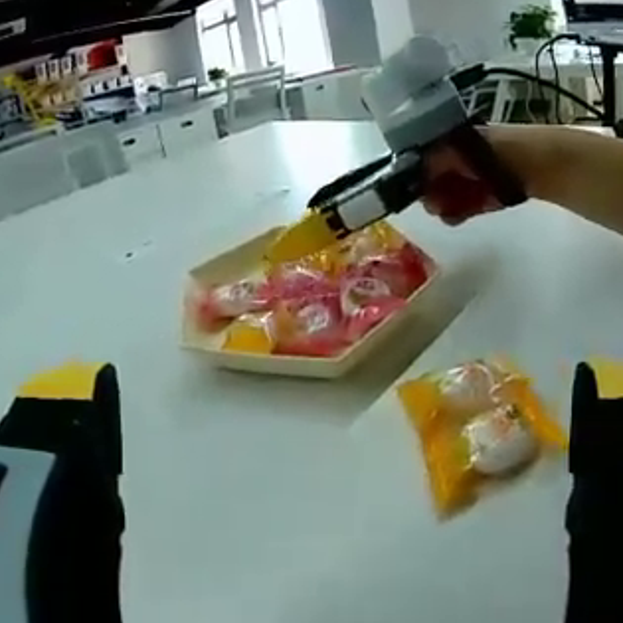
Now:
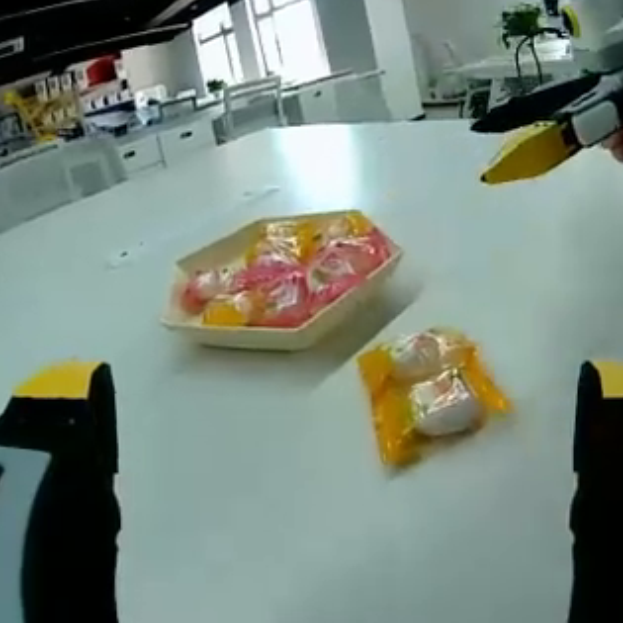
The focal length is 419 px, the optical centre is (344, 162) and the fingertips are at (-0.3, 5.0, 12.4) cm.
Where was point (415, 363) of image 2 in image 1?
[464, 396]
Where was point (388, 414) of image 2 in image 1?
[441, 453]
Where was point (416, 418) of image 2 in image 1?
[473, 458]
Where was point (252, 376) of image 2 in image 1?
[281, 406]
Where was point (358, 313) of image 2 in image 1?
[396, 338]
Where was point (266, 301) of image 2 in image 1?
[294, 322]
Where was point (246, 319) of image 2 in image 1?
[273, 343]
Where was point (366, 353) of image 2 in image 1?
[408, 382]
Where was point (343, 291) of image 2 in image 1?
[383, 317]
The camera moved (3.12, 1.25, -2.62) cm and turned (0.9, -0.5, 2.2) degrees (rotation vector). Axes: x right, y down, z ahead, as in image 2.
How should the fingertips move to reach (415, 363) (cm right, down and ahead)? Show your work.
Same point in image 1: (464, 396)
Lens distortion: too large to triangulate
Depth by eye ≈ 21.2 cm
Right of the camera ≈ 3.9 cm
Down from the camera ≈ 11.2 cm
Offset = (right, down, depth) - fingertips = (3.9, 11.2, 21.2) - (-0.3, 5.0, 12.4) = (4.2, 6.2, 8.8) cm
If I closed now, would that point be between the fingertips? no
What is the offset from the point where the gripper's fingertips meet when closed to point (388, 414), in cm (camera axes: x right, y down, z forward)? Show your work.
Same point in image 1: (441, 453)
Lens distortion: too large to triangulate
Depth by eye ≈ 18.5 cm
Right of the camera ≈ 2.2 cm
Down from the camera ≈ 12.9 cm
Offset = (right, down, depth) - fingertips = (2.2, 12.9, 18.5) - (-0.3, 5.0, 12.4) = (2.5, 7.9, 6.1) cm
If I closed now, would that point be between the fingertips? no
